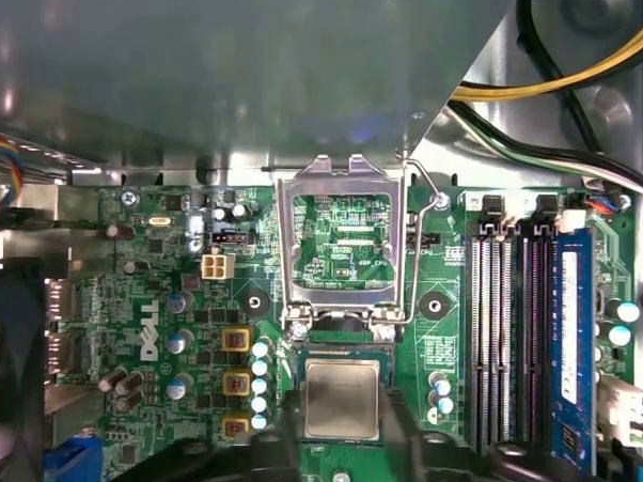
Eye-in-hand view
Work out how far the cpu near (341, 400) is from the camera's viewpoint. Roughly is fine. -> around 0.17 m
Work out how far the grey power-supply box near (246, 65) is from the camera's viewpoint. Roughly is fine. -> around 0.08 m
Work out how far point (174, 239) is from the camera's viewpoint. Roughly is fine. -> around 0.18 m
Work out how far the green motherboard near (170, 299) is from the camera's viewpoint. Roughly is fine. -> around 0.17 m
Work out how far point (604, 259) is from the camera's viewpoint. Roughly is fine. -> around 0.17 m
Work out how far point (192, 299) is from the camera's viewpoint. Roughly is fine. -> around 0.18 m
